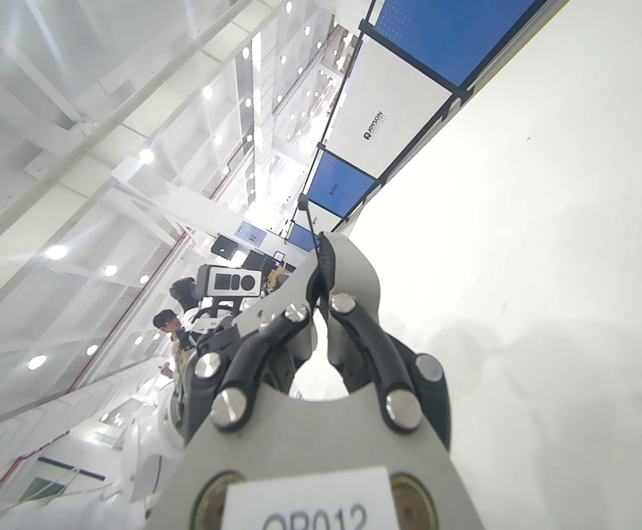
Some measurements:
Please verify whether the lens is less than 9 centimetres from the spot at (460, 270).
no
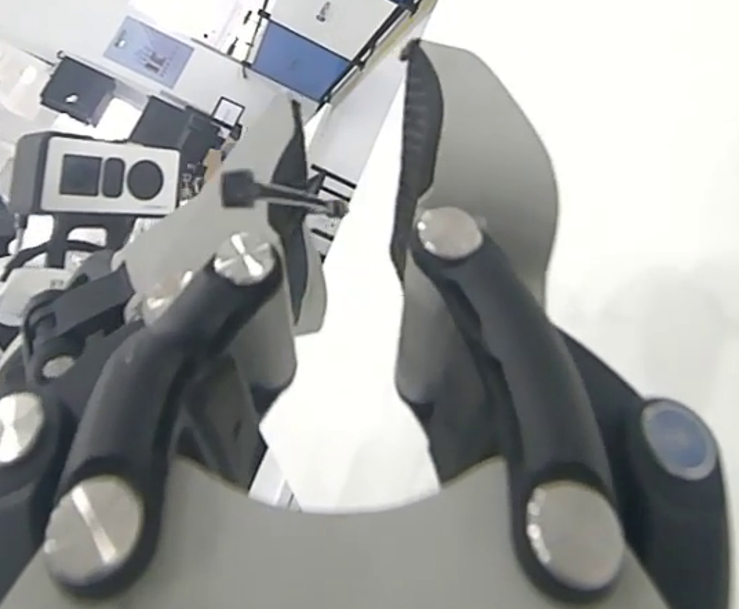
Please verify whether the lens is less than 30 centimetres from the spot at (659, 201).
yes
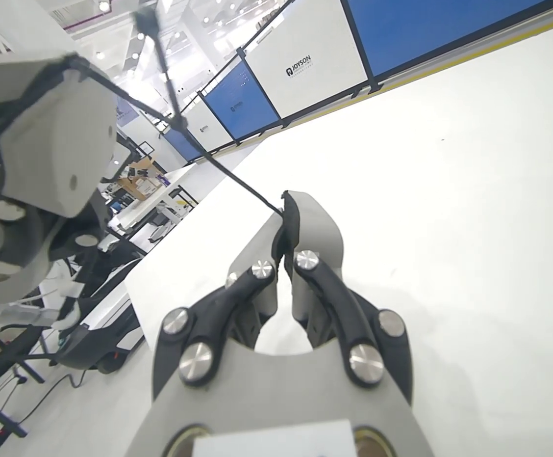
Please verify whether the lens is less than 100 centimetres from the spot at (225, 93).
no
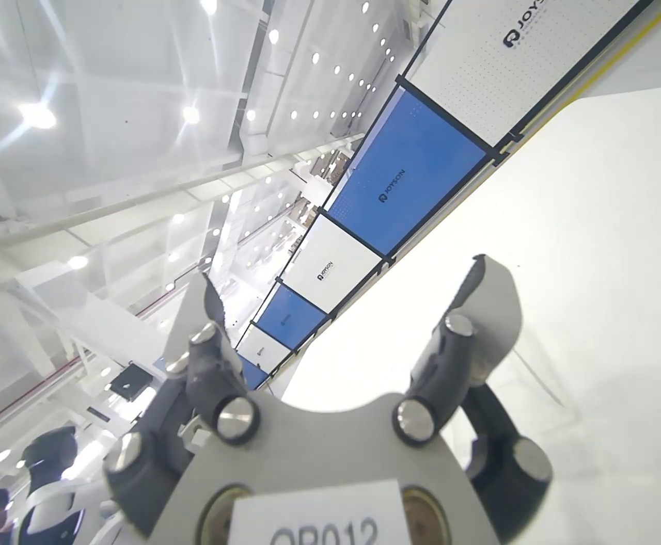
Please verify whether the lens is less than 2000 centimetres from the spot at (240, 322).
yes
